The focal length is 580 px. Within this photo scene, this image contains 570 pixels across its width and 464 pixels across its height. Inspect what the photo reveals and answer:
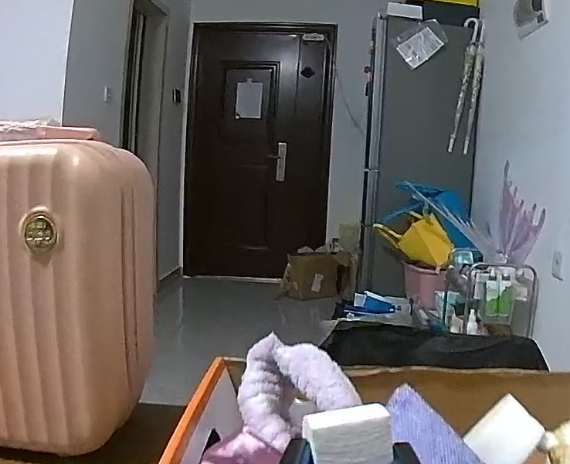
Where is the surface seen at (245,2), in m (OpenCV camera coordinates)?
(-0.362, -1.902, 4.528)

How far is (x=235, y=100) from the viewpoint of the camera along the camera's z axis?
4661 mm

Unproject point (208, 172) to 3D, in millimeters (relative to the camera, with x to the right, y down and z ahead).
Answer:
(-635, -499, 4737)

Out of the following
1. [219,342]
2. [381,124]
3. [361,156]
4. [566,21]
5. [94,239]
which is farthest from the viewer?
[361,156]

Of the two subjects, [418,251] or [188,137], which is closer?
[418,251]

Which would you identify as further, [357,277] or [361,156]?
[361,156]

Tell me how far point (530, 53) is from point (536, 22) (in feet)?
0.465

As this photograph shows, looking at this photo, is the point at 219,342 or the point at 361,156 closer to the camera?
the point at 219,342

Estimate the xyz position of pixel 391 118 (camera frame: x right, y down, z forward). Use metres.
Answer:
(0.529, -0.581, 2.863)

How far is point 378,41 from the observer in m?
2.835

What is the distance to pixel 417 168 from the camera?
288.3cm

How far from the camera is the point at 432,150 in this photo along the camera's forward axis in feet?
9.416

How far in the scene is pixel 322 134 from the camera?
4.654 metres

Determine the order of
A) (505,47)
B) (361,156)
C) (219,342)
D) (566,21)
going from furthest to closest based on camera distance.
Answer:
(361,156) > (219,342) > (505,47) > (566,21)

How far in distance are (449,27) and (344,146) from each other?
193.6 centimetres

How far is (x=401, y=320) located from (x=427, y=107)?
1092 millimetres

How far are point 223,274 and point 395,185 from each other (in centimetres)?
237.3

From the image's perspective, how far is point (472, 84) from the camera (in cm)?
280.0

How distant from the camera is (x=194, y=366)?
2.753m

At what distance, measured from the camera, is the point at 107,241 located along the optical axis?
0.389 m

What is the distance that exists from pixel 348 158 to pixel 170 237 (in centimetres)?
155.5

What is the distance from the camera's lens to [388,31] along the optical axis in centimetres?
281.9

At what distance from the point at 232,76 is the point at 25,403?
4492mm
